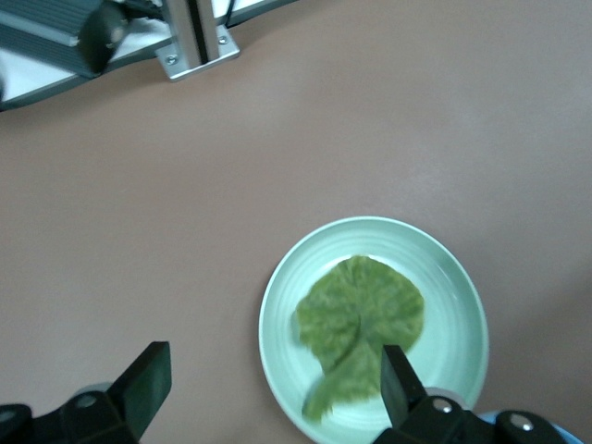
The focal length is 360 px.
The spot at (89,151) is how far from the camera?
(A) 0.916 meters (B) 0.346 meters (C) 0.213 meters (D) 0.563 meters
B
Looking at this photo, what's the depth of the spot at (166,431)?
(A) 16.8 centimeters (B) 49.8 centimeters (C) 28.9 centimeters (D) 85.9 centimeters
C
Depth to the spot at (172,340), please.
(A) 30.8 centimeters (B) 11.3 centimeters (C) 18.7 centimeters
A
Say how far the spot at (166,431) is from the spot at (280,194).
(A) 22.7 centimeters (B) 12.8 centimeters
A
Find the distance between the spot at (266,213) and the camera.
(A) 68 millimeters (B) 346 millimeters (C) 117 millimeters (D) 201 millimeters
B
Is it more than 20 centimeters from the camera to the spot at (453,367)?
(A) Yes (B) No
A
